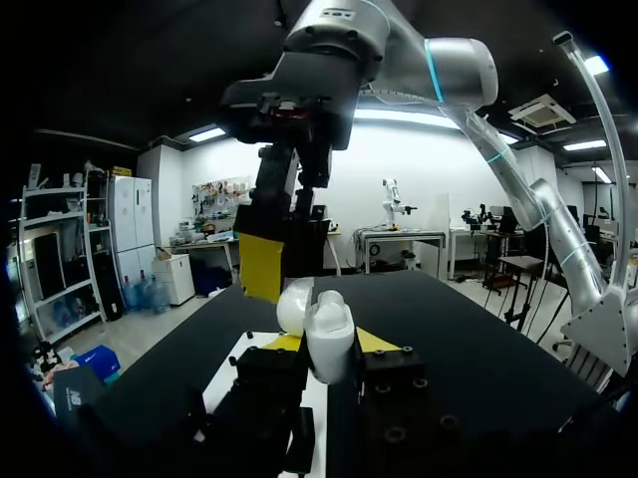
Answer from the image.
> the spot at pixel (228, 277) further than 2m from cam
yes
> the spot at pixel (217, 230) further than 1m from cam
yes
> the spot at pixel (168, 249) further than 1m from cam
yes
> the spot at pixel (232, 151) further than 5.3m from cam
no
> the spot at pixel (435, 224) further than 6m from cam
no
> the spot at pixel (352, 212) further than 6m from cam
no
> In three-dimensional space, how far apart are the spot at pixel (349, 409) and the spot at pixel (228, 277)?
2.92m
